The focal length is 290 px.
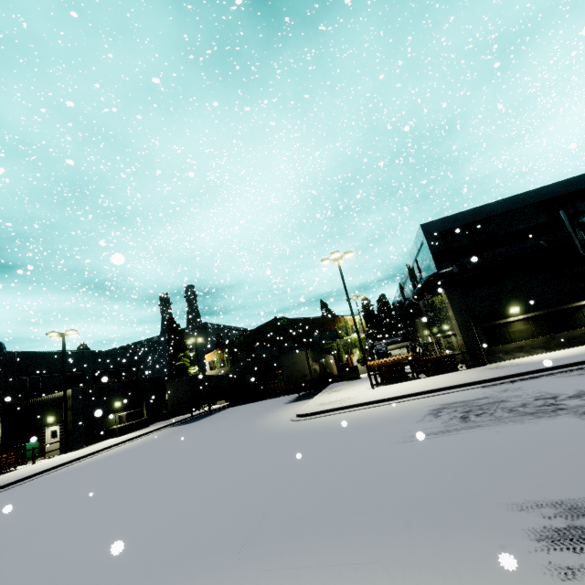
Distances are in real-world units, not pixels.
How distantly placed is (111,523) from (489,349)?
2222cm

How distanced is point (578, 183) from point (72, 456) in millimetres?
40334

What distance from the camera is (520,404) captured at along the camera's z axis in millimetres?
9977

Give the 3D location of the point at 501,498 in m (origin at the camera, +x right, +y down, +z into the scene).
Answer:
(3.56, 3.51, 4.98)

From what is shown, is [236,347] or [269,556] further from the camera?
[236,347]

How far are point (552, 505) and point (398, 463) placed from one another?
132 inches

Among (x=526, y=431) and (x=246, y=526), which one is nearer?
(x=246, y=526)

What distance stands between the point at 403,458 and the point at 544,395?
670 centimetres

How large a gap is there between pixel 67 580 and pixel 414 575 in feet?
20.9

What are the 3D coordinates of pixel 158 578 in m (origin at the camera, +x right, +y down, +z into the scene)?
(-2.27, 4.84, 4.95)

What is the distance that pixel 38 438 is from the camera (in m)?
25.1

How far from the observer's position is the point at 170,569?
5113 millimetres

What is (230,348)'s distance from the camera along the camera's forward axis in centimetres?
4400

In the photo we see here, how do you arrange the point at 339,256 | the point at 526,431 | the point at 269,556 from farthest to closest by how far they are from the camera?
the point at 339,256
the point at 526,431
the point at 269,556

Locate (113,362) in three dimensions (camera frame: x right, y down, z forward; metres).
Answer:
(-23.92, 9.36, 39.16)

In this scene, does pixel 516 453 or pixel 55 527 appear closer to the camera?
pixel 516 453

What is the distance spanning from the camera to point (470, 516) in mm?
4672

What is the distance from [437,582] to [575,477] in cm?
351

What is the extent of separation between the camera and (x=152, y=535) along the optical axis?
21.6 feet

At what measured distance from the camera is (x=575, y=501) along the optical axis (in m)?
4.48

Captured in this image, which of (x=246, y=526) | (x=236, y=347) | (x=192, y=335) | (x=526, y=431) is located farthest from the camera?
(x=192, y=335)

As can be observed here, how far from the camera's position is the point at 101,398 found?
27484mm

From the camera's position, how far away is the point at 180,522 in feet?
22.6
